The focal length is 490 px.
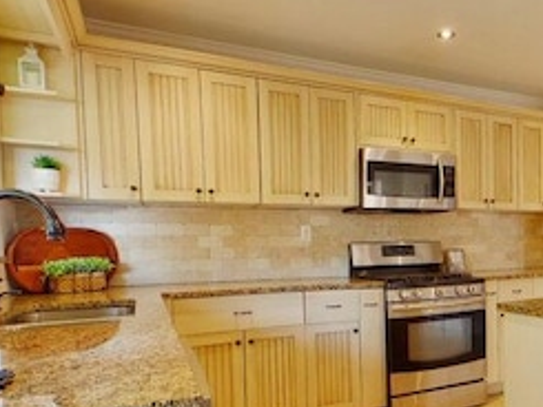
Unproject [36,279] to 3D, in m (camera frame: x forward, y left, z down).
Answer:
(2.97, 1.15, 0.44)

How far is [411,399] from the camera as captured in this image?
9.51 feet

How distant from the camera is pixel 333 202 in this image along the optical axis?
332 centimetres

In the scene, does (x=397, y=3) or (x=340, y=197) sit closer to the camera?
(x=397, y=3)

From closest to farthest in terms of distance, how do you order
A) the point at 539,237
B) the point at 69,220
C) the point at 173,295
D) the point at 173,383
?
the point at 173,383, the point at 173,295, the point at 69,220, the point at 539,237

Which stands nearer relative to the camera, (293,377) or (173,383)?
(173,383)

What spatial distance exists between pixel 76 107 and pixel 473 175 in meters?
2.60

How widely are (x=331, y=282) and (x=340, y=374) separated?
2.10 ft

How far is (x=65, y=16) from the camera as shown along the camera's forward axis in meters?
2.76

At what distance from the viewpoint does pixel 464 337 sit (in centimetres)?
307

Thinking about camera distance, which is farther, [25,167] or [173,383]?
[25,167]

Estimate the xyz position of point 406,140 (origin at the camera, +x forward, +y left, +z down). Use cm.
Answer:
(347, -100, -45)

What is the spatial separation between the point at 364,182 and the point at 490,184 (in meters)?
1.14

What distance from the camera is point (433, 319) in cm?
301

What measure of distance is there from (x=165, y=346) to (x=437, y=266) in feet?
9.54

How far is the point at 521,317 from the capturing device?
5.40ft

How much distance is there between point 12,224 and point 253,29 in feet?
5.81

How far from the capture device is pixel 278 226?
3.54 metres

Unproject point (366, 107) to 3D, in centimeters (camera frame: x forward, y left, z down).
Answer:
(342, -70, -65)

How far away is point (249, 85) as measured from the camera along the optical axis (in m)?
3.29

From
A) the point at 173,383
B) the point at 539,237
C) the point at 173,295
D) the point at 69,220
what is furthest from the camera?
the point at 539,237

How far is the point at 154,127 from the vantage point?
316cm

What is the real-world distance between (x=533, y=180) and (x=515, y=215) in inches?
16.6
